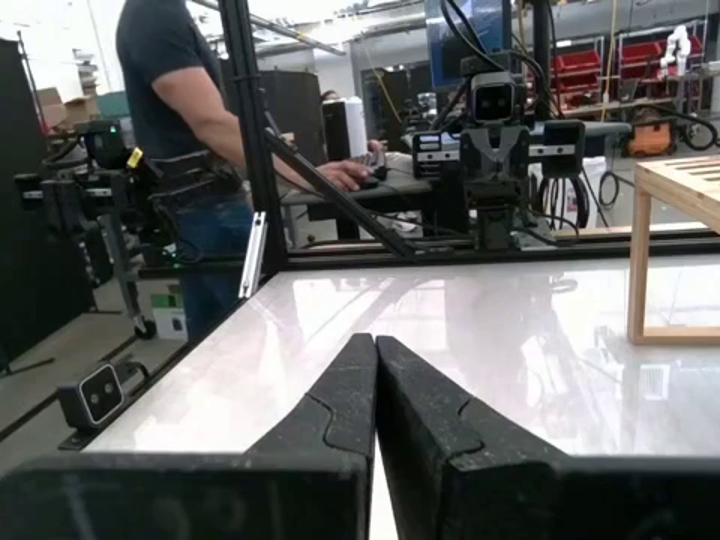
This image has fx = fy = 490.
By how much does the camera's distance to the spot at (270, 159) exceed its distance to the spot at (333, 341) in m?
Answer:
0.199
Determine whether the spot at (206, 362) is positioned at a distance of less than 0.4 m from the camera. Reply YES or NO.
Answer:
NO
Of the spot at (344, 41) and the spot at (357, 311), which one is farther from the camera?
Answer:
spot at (344, 41)
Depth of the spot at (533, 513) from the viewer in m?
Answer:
0.039
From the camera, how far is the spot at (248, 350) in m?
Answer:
0.588
